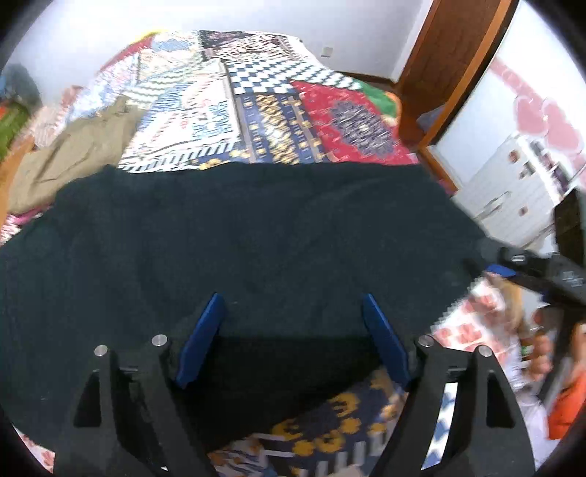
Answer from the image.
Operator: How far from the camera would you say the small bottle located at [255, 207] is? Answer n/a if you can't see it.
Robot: n/a
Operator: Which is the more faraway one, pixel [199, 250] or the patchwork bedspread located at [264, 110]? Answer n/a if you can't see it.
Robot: the patchwork bedspread located at [264, 110]
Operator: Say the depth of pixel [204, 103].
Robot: 22.3 cm
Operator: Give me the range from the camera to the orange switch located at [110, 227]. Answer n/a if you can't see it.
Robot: n/a
